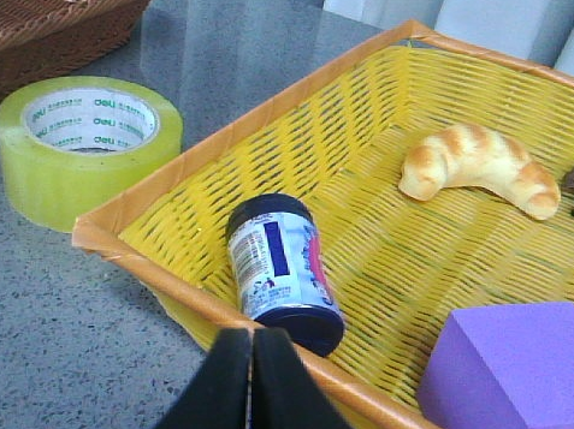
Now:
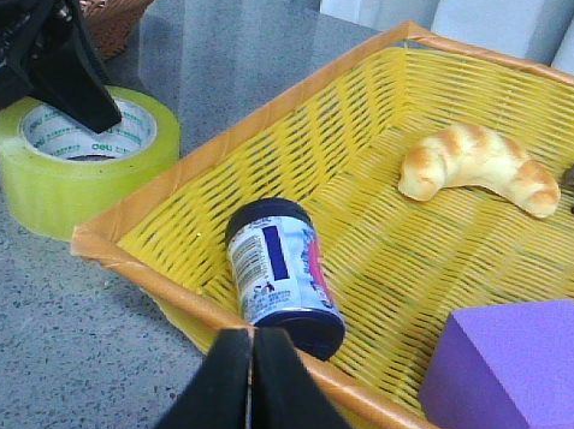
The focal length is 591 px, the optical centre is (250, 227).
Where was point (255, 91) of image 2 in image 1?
[258, 87]
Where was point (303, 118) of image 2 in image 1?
[306, 115]
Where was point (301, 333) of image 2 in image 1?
[300, 330]
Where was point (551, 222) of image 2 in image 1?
[551, 225]
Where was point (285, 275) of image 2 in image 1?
[286, 271]
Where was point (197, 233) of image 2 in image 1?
[198, 228]
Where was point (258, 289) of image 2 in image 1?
[258, 284]
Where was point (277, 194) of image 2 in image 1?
[278, 190]
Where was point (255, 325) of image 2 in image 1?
[255, 320]
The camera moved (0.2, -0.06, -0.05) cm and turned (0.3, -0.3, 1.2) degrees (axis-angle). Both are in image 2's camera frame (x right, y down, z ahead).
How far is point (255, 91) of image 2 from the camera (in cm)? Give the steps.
In image 1: (258, 87)
Lens distortion: small
With the camera's turn undone = (258, 87) rotated by (-0.3, 0.3, -1.2) degrees = (258, 90)
Shift in x = 258 - 255 = 3 px, too small to triangulate
Depth by eye: about 53.1 cm
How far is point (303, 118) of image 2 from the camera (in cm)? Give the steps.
In image 1: (306, 115)
Lens distortion: small
With the camera's turn undone = (306, 115) rotated by (-0.3, 0.3, -1.2) degrees = (307, 117)
Shift in x = 307 - 303 = 4 px, too small to triangulate
Depth by eye: about 38.1 cm
